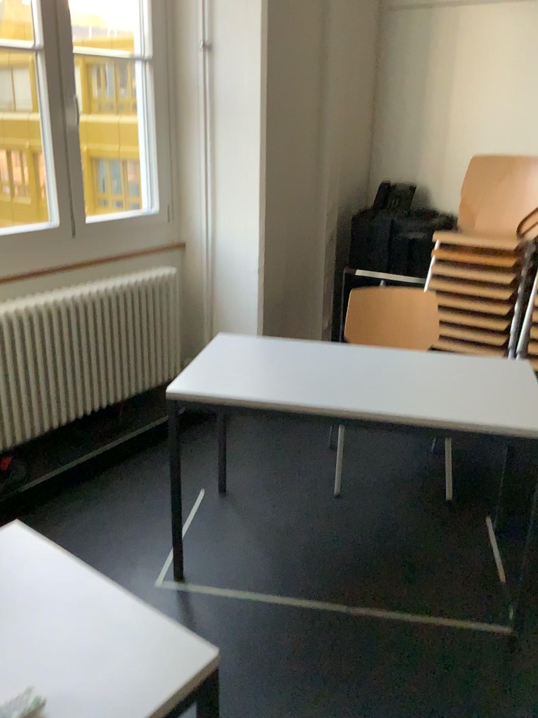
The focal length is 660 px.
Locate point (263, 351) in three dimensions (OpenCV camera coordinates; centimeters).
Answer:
(-2, -3, 243)

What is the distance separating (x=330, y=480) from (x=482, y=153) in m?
2.00

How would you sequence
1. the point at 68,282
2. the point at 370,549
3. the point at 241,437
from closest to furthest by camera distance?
the point at 370,549 → the point at 68,282 → the point at 241,437

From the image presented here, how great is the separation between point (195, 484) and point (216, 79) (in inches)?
76.7

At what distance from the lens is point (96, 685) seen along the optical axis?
40.6 inches

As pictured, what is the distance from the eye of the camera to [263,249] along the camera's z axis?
338 centimetres

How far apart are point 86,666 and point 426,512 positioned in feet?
6.41

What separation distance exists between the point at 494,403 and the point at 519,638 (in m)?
0.76

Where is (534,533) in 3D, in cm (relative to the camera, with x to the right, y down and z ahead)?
(95, 62, 236)

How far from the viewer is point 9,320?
8.80ft

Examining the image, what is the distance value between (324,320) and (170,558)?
1.90 m

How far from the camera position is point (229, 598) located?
2.26 metres

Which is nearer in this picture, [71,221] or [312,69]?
[71,221]

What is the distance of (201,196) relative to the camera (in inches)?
138

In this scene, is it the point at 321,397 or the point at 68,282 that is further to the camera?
the point at 68,282

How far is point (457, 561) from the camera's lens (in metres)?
2.47

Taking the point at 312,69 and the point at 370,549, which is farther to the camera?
the point at 312,69

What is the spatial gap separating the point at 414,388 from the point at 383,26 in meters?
2.56

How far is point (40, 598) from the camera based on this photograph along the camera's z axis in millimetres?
1208

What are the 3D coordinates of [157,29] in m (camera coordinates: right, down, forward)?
(-0.56, -1.67, 3.29)

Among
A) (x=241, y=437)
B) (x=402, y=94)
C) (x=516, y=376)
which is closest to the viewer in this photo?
(x=516, y=376)

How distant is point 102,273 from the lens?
316 cm

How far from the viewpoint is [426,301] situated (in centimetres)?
310
